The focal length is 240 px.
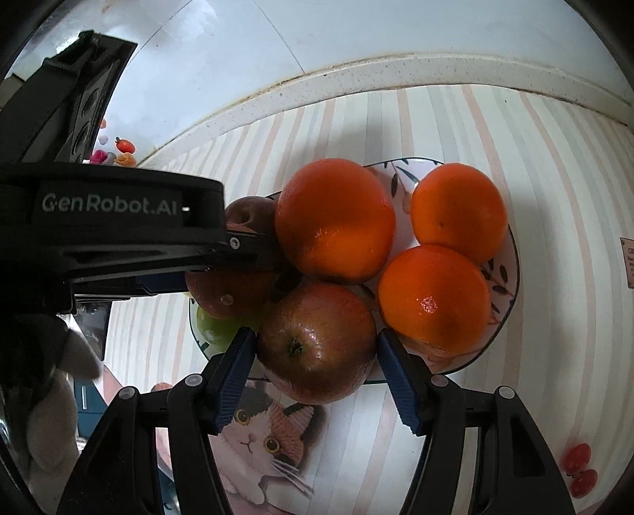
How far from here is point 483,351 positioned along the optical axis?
4.40 inches

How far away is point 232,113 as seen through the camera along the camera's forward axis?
12.55 inches

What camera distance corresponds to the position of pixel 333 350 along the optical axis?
3.91 inches

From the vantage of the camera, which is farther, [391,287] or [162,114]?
[162,114]

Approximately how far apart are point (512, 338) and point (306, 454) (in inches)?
7.10

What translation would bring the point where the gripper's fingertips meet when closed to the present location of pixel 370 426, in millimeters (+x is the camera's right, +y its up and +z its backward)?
(39, -78, -19)

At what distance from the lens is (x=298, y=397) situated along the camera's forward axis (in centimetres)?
10.5

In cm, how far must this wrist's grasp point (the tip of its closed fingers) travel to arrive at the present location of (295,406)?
9.0

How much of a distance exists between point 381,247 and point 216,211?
0.306ft

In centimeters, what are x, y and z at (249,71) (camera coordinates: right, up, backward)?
(-9.2, 27.5, -25.1)

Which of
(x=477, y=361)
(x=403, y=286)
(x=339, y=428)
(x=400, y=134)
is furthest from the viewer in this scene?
(x=400, y=134)

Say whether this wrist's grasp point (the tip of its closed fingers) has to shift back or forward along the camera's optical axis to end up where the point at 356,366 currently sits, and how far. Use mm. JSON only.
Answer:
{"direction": "back", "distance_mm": 26}

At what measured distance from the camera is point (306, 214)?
0.12m

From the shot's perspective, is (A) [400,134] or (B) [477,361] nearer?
(B) [477,361]

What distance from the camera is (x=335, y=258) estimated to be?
126 millimetres

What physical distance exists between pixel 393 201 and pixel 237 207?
0.12m

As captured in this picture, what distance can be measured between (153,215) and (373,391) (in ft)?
0.55

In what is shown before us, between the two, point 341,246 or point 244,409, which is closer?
point 341,246

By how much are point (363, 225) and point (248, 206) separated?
0.09 meters

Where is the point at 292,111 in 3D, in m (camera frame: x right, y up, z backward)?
(-0.033, 0.228, -0.302)

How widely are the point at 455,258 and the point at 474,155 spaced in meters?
0.14

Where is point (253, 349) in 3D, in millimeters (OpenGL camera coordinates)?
(-30, -39, -111)

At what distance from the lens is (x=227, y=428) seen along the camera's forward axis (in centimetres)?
19.3

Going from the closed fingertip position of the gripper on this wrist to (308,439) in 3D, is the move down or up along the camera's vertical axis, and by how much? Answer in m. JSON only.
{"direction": "down", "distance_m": 0.100}

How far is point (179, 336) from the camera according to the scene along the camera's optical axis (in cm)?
25.8

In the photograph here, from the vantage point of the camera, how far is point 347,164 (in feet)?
0.43

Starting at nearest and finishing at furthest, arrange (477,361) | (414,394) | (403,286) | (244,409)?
1. (414,394)
2. (403,286)
3. (477,361)
4. (244,409)
